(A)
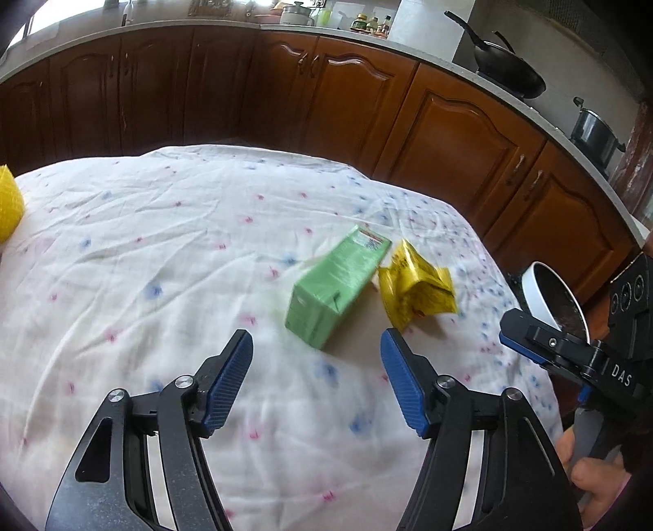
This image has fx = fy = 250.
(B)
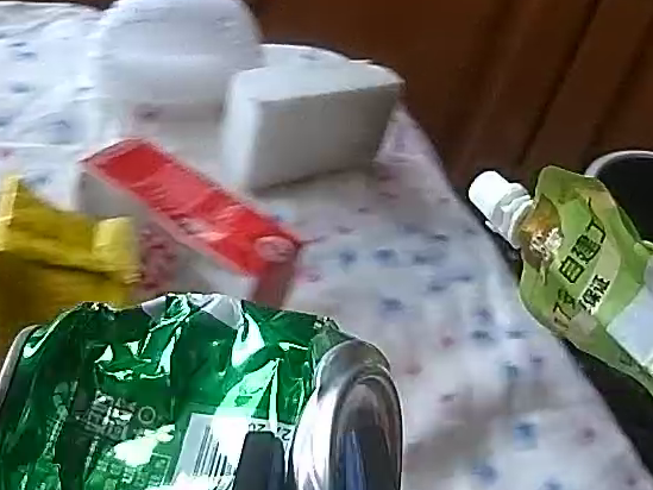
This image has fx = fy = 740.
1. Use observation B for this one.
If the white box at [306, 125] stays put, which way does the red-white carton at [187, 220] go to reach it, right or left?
right
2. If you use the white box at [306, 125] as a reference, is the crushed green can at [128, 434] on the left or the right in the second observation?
left
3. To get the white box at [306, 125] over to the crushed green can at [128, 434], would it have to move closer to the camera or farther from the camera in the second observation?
closer
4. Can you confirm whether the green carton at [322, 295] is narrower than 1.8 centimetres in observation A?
No.
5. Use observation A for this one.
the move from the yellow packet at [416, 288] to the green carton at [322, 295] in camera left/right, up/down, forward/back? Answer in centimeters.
left by 6.7, down by 0.1, back by 3.3
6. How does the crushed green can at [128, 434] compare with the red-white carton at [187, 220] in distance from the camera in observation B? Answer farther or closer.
closer
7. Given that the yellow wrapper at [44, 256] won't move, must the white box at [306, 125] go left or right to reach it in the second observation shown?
left
